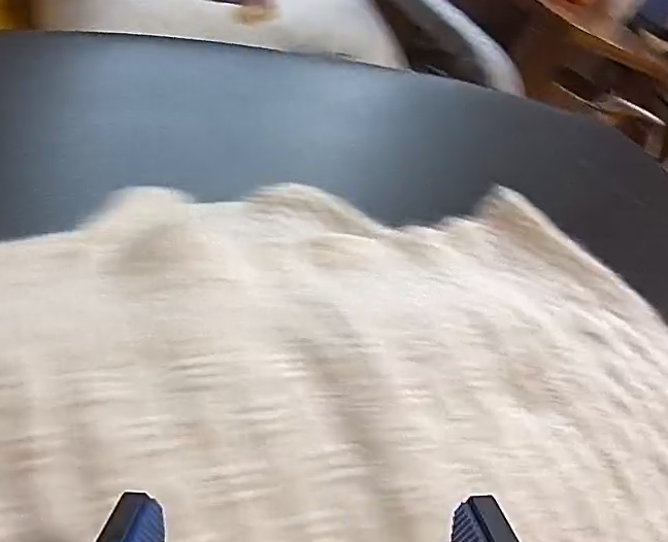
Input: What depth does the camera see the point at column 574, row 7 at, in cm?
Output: I'd say 126.3 centimetres.
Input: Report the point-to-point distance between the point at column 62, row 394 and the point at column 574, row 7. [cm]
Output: About 140.0 centimetres, straight-line.
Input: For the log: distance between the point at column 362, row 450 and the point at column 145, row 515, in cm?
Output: Straight line: 10.5 centimetres.
